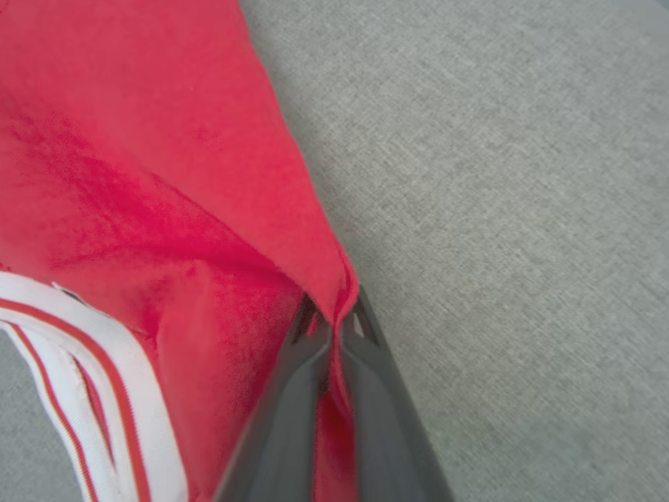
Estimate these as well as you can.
Q1. Guess how far the point at (317, 102) is from the lens. Answer in cm. Leave out the unit.
A1. 14.9

Q2. Depth to the point at (644, 157), please. Answer in cm. Leave out the unit.
A2. 14.0

Q3. The point at (120, 319) — depth (cm)? Leave out the unit.
A3. 13.1

Q4. how far the point at (644, 157) from the point at (668, 114)
Answer in cm. Leave out the unit.
A4. 2.3

Q5. What's the camera depth reading for the point at (517, 131) (cm)? Leave out the unit.
A5. 14.3

Q6. How much distance separates the camera from the point at (668, 114) (cm)? Leave out the unit.
A6. 14.4

Q7. please estimate depth for the point at (118, 138)
Answer in cm. Leave out the unit.
A7. 14.2

Q8. Estimate how far the point at (517, 131) lies from the point at (317, 102) in the physical scene. Answer in cm. Leave out the unit.
A8. 7.8

